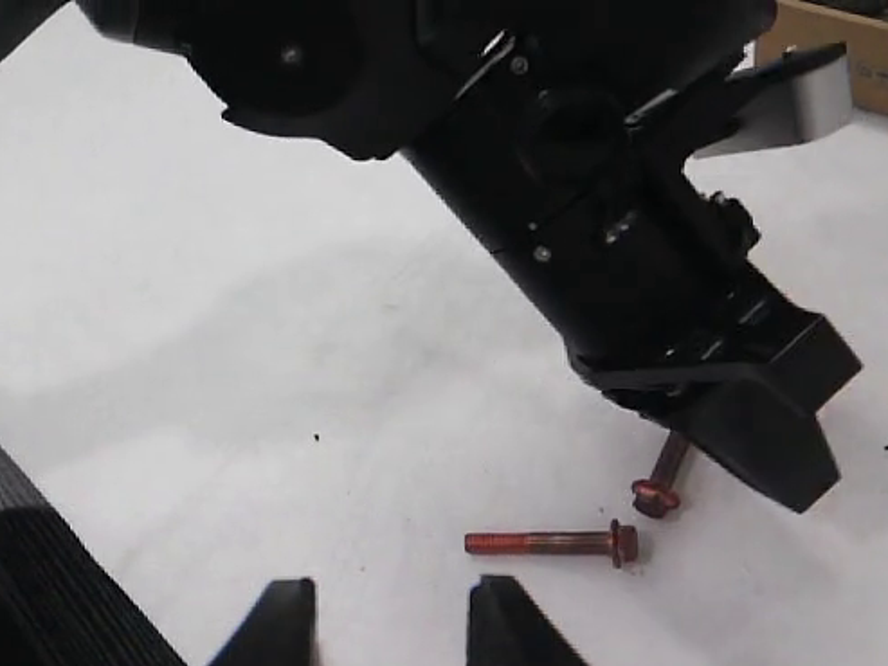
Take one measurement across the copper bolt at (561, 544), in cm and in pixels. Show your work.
Physical span ≈ 7.3 cm
Opposite edges: (465, 544), (638, 544)
Span in the image = 638 - 465 = 173 px
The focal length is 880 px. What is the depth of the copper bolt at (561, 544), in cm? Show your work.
Distance from the camera = focal length · physical span / span in the image = 880 · 7.3 / 173 = 37.1 cm
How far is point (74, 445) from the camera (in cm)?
48.4
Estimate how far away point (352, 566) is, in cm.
40.6
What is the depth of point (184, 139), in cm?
57.5
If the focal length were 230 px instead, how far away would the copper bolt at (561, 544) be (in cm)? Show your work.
Distance from the camera = focal length · physical span / span in the image = 230 · 7.3 / 173 = 9.7 cm
